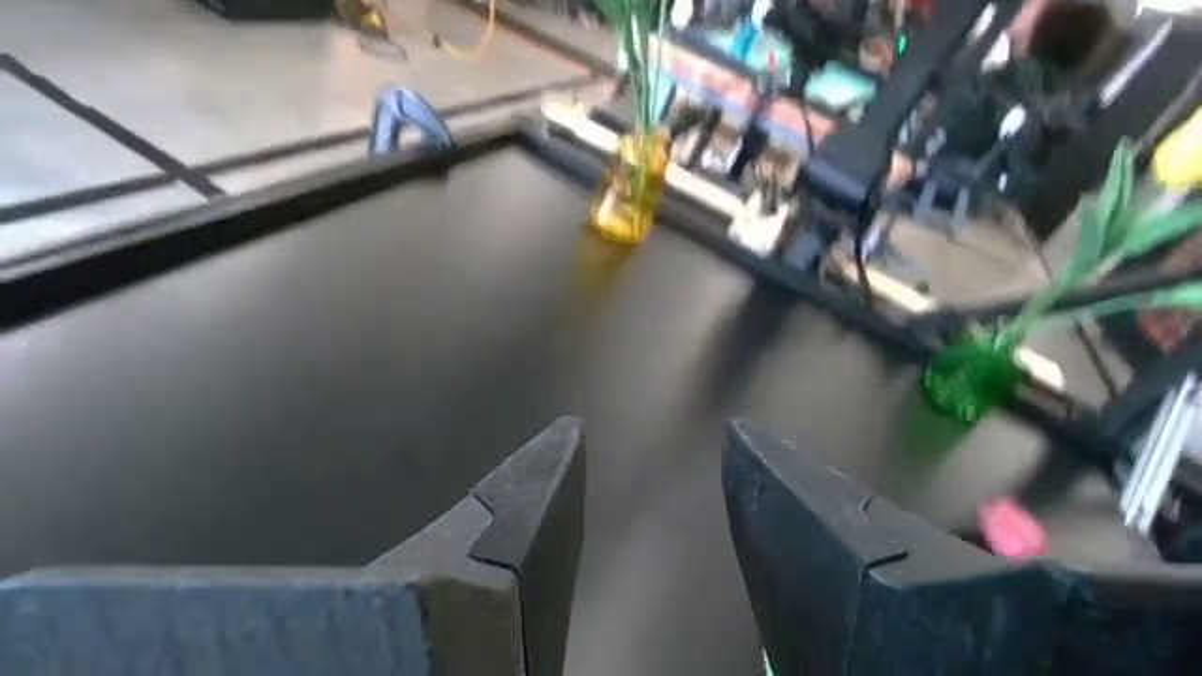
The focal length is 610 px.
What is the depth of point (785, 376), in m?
0.53
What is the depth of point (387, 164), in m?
0.56
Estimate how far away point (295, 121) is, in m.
2.41
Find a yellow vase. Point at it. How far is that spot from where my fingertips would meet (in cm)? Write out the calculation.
Where the fingertips would meet: at (661, 449), depth ≈ 11.0 cm
Yellow vase: at (624, 203), depth ≈ 61.3 cm
Forward = object depth - fingertip depth = 61.3 - 11.0 = 50.3 cm
Right of the fingertips ≈ 0.9 cm
Down from the fingertips ≈ -15.9 cm
Distance = sqrt(forward^2 + right^2 + down^2) = sqrt(50.3^2 + 0.9^2 + (-15.9)^2) = 52.8 cm
